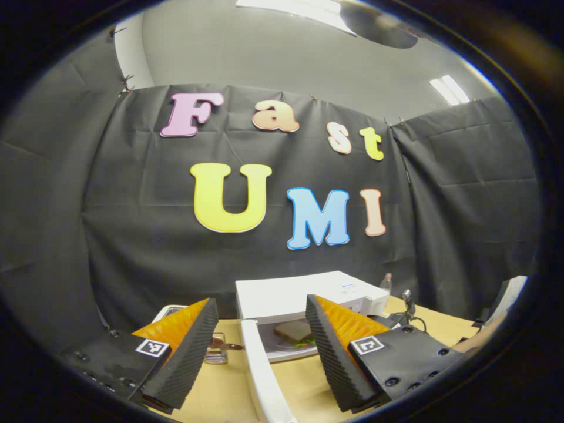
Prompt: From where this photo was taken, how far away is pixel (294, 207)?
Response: approx. 85.3 centimetres

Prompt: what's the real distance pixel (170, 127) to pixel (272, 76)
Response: approx. 95.0 centimetres

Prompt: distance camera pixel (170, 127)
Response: approx. 68.7 centimetres

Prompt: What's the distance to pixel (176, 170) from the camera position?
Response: approx. 67.4 centimetres

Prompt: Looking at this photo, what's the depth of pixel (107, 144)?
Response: approx. 52.3 centimetres

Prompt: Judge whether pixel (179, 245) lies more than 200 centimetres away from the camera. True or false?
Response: false

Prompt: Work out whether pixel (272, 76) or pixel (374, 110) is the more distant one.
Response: pixel (374, 110)

